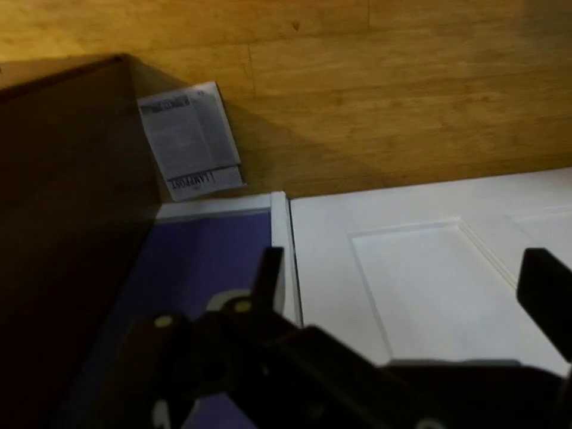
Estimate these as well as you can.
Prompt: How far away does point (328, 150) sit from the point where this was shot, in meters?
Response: 1.166

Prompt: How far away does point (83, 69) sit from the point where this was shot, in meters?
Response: 0.828

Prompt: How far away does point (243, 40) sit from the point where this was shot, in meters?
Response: 1.037

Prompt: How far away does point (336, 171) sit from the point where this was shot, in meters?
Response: 1.195

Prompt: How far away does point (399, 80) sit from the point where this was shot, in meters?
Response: 1.092

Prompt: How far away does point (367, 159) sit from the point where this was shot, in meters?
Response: 1.183

